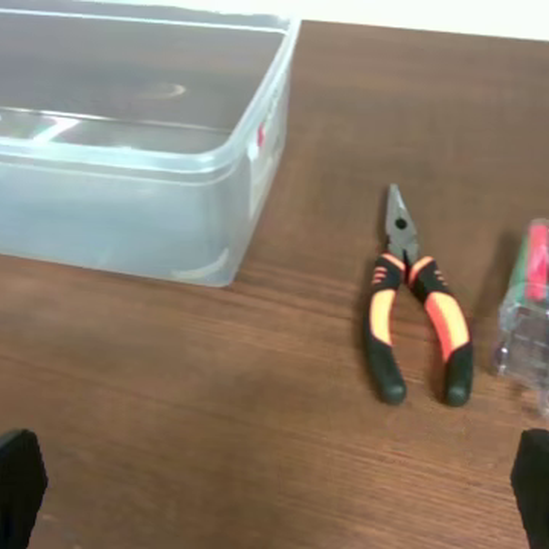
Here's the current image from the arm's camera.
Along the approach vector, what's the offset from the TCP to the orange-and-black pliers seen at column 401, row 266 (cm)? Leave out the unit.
19.0
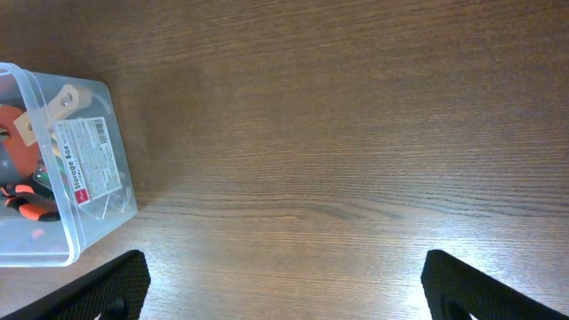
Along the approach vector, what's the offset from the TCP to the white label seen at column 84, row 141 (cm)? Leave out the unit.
18.7
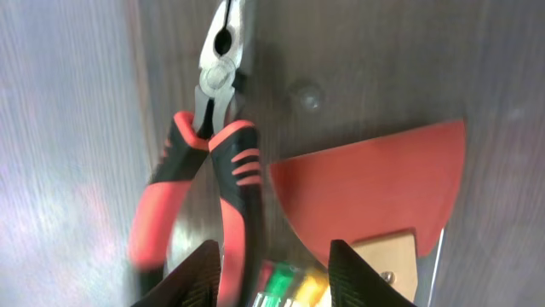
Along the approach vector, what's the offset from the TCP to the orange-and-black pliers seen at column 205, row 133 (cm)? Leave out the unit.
4.3
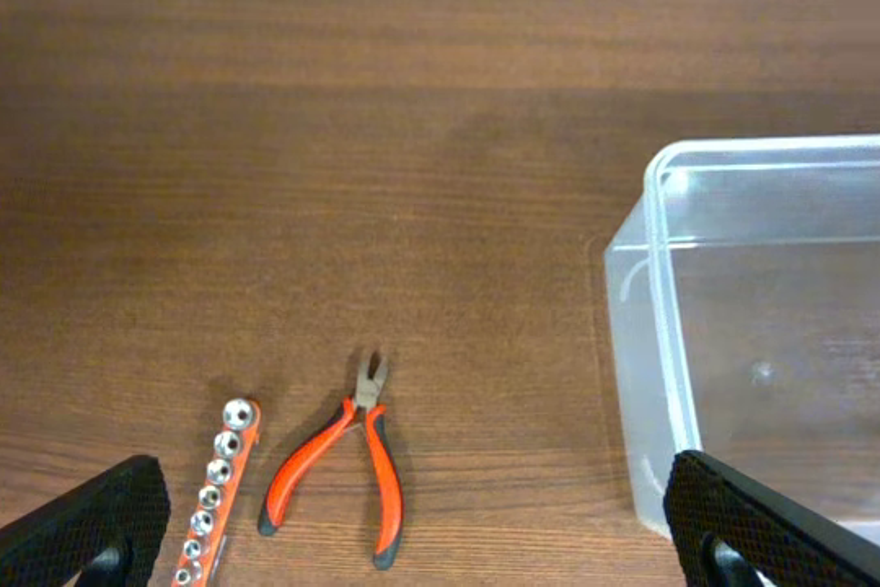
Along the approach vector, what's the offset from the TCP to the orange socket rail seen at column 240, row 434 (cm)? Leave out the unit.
15.0
